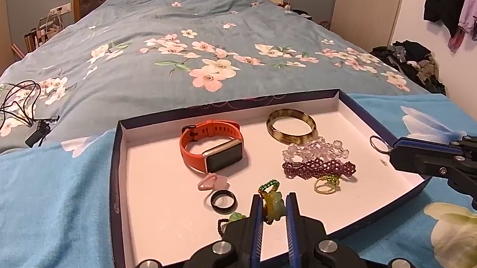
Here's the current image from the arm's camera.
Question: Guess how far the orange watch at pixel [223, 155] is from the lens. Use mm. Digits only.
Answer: 222

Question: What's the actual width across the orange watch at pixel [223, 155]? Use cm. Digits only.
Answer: 6.2

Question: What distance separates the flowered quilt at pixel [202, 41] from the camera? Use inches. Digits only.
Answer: 29.2

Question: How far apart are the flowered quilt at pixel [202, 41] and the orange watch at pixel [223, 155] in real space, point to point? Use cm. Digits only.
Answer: 65.7

